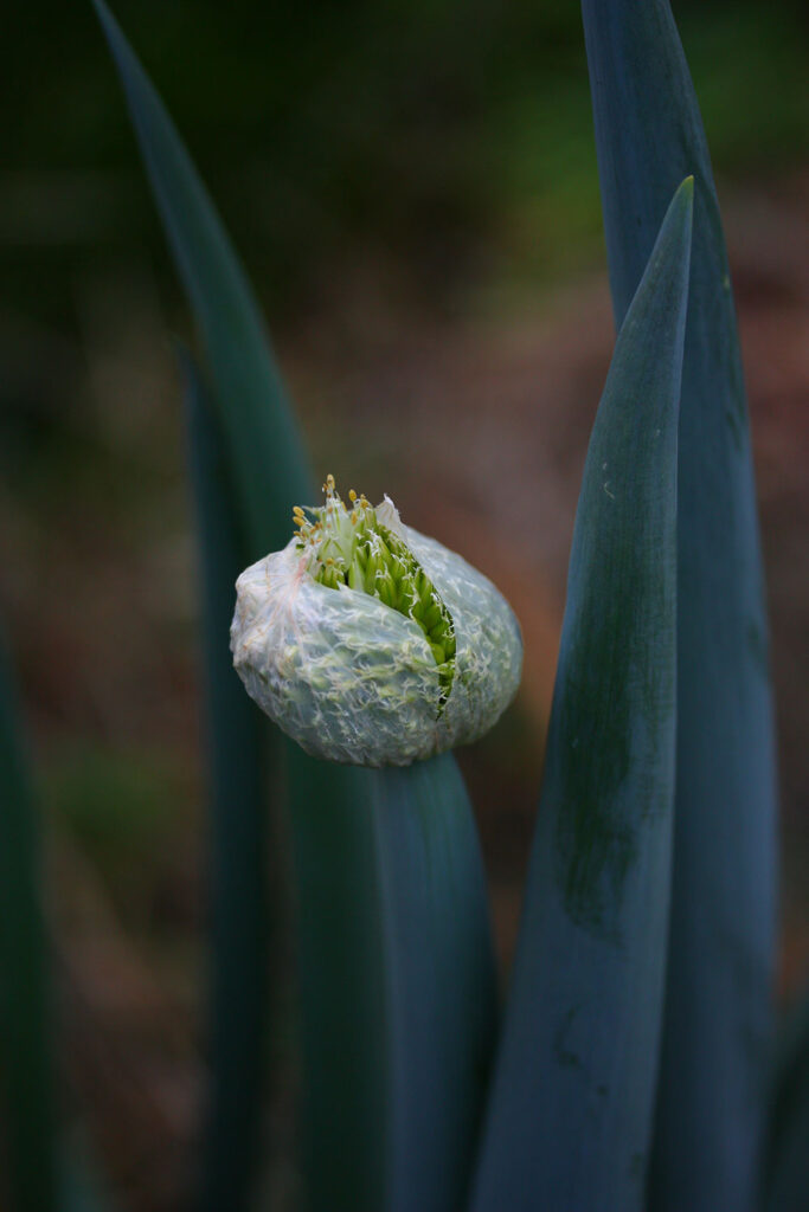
Does the papery white sheath surpass 6 centimeters in width? Write 1 for yes and 0 for no. -> 0
In the actual world, the papery white sheath at pixel [373, 639] is how far from the out-of-focus leaf at pixel [341, 814]? -> 6.9 centimeters
Who's closer to the camera, the out-of-focus leaf at pixel [341, 814] or the papery white sheath? -> the papery white sheath
